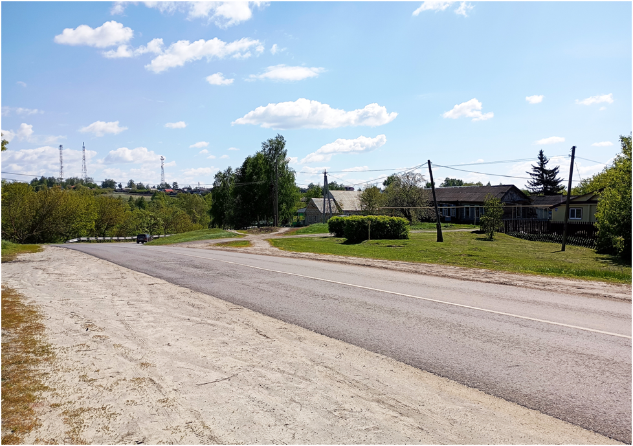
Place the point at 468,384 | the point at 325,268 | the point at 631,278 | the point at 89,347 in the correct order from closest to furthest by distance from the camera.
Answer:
1. the point at 468,384
2. the point at 89,347
3. the point at 631,278
4. the point at 325,268

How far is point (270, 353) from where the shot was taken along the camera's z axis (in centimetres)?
649

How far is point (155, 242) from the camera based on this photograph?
4531 centimetres

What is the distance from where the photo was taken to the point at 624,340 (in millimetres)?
6633

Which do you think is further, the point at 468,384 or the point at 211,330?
the point at 211,330

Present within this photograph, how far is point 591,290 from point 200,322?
10634mm

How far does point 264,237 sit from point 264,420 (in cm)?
4103

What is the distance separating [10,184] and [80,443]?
71.6m

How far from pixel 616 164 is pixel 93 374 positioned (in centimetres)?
2693

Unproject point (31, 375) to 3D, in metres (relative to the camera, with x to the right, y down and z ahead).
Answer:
(-4.09, 2.18, 5.51)

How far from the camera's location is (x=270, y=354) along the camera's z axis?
646 cm

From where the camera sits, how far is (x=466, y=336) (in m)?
7.13

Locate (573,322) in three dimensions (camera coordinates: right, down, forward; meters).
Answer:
(5.21, 2.01, 7.79)

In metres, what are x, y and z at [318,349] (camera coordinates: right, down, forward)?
(0.03, 2.21, 6.68)

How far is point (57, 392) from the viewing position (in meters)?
4.98

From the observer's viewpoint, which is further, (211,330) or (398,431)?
(211,330)

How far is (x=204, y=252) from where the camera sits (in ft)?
88.7

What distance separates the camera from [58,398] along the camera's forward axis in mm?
4840

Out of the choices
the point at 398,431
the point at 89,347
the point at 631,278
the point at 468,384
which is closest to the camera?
the point at 398,431

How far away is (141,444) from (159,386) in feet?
4.49

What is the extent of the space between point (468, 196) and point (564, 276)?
53388mm

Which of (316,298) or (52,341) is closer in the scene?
(52,341)

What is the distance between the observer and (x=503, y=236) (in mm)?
34406
